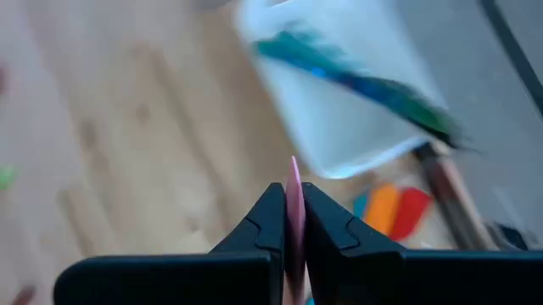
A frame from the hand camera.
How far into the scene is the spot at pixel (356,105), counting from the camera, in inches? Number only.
13.2
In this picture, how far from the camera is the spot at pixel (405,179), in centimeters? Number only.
33.7
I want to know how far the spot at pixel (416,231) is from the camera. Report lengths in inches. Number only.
13.1
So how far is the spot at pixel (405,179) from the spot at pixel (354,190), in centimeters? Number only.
6.6
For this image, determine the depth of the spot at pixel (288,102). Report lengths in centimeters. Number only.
33.4
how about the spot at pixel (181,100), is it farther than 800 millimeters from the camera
No.
